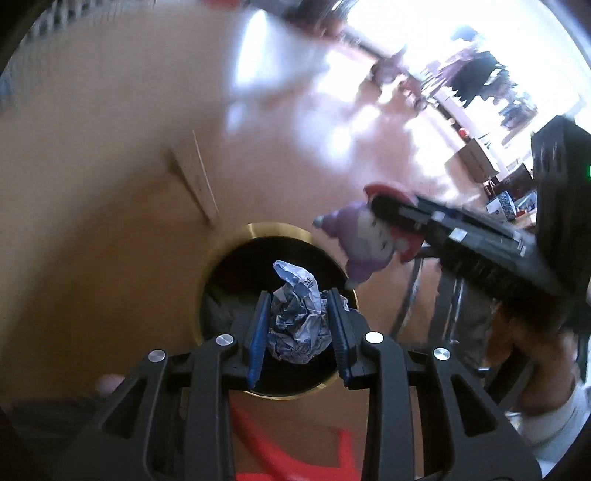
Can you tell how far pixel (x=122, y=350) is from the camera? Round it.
Estimated at 14 in.
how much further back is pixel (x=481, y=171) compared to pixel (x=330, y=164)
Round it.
29 in behind.
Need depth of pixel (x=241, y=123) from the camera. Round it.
Looks like 29 in.
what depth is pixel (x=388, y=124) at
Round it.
Looks like 49 in.
